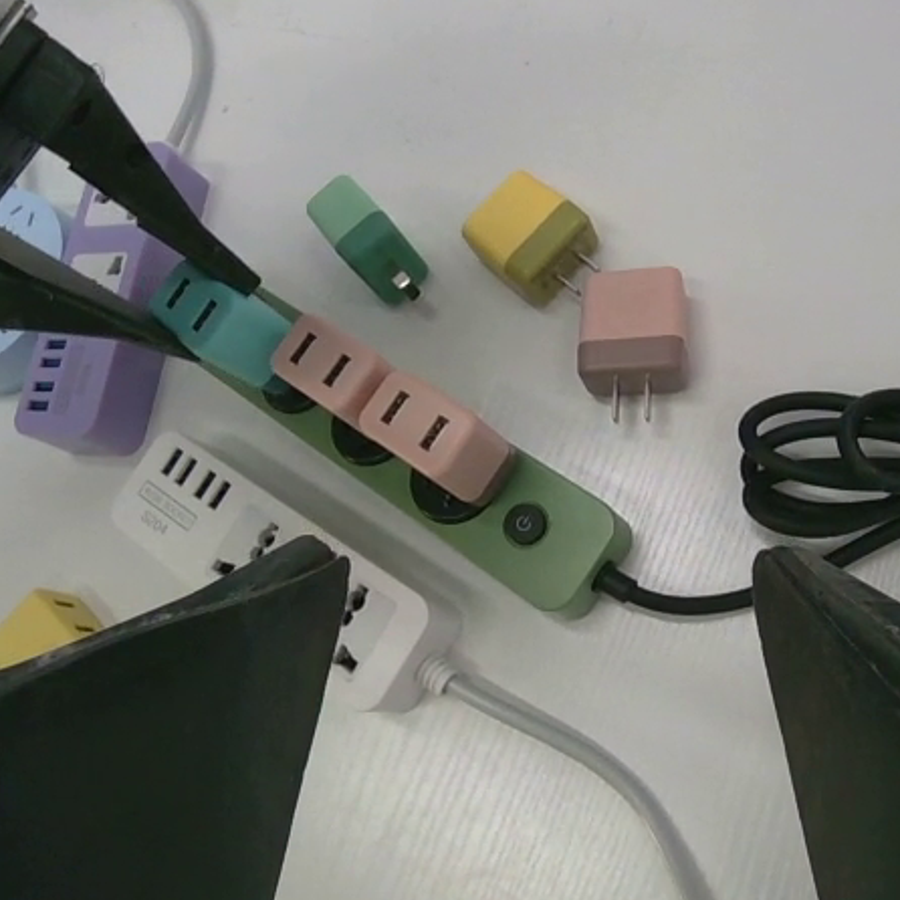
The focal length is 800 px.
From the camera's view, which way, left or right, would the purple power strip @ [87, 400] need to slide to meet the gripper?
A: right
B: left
A
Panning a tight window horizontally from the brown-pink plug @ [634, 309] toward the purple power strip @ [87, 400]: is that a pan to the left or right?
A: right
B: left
B
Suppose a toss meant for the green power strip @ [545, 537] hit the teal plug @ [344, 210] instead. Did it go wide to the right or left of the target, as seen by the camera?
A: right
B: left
B
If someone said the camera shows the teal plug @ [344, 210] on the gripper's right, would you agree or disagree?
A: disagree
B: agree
A
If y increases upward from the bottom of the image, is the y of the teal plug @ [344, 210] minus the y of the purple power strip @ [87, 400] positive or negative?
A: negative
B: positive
B
